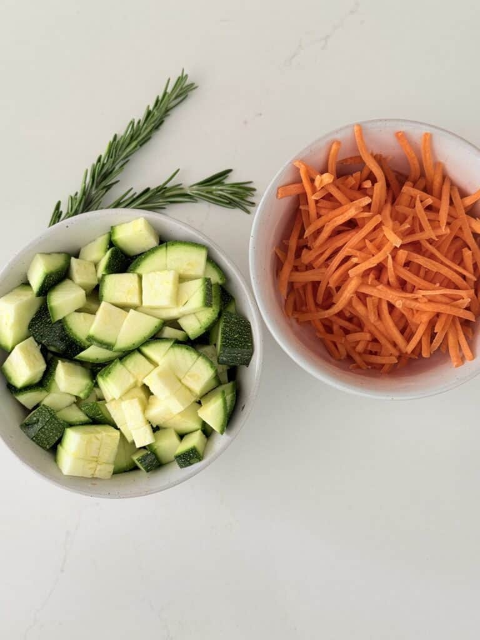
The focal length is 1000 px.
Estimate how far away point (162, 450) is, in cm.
61.8
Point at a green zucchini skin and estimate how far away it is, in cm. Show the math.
Pixel: (234, 340)
Endpoints: (232, 313), (236, 366)
Size in the image = √((236 - 232)² + (366 - 313)²) = 53 px
Actual size ≈ 3.2 cm
Depth = focal length × actual size / size in the image = 1000 × 3.2 / 53 = 60.4 cm
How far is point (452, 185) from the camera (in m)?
0.601
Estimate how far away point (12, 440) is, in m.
0.610
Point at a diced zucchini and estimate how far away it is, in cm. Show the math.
Pixel: (187, 299)
Endpoints: (156, 317), (211, 286)
Size in the image = √((211 - 156)² + (317 - 286)²) = 63 px
Actual size ≈ 3.8 cm
Depth = focal length × actual size / size in the image = 1000 × 3.8 / 63 = 60.3 cm
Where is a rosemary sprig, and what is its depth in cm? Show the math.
Pixel: (122, 152)
Endpoints: (50, 225), (187, 75)
Size in the image = √((187 - 50)² + (225 - 75)²) = 203 px
Actual size ≈ 13.5 cm
Depth = focal length × actual size / size in the image = 1000 × 13.5 / 203 = 66.5 cm
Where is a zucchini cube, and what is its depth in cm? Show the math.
Pixel: (134, 236)
Endpoints: (111, 236), (158, 237)
Size in the image = √((158 - 111)² + (237 - 236)²) = 47 px
Actual size ≈ 2.9 cm
Depth = focal length × actual size / size in the image = 1000 × 2.9 / 47 = 61.7 cm
